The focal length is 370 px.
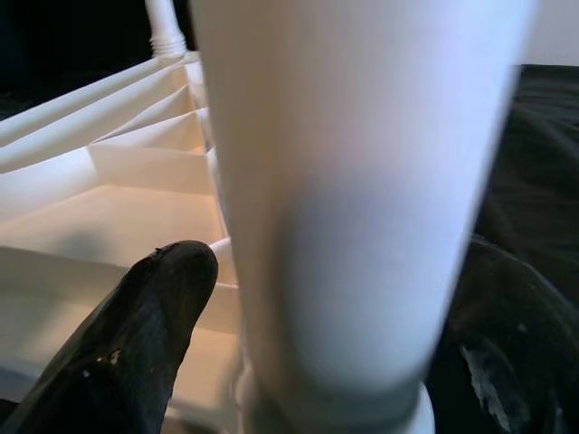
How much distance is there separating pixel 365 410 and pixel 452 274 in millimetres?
30

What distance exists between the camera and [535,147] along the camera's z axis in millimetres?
267

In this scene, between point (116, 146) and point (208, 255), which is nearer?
point (208, 255)

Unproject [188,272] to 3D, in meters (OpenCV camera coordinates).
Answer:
(-0.023, 0.014, 0.083)

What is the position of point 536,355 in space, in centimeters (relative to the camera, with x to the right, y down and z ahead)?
(4.2, 2.4, 6.1)

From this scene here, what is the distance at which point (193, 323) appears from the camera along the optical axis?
0.275ft

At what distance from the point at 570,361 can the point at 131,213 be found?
0.231 m

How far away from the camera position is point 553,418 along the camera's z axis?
5.7cm

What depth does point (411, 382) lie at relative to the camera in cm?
7.0

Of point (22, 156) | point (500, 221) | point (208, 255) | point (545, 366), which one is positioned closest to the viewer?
point (545, 366)

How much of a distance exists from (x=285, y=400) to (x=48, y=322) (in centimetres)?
15.5

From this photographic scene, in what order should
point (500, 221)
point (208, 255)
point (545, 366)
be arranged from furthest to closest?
point (500, 221) → point (208, 255) → point (545, 366)

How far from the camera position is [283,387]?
0.069 metres

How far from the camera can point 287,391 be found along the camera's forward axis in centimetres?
6.8

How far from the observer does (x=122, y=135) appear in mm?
284

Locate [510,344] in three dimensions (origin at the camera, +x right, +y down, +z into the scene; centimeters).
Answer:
(4.0, 2.4, 6.5)

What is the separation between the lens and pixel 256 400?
0.262ft

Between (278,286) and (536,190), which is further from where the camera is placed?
(536,190)

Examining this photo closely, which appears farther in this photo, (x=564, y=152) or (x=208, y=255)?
(x=564, y=152)

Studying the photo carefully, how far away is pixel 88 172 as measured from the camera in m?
0.265

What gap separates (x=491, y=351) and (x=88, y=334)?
7.3 centimetres

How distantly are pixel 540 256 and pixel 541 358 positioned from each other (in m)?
0.149
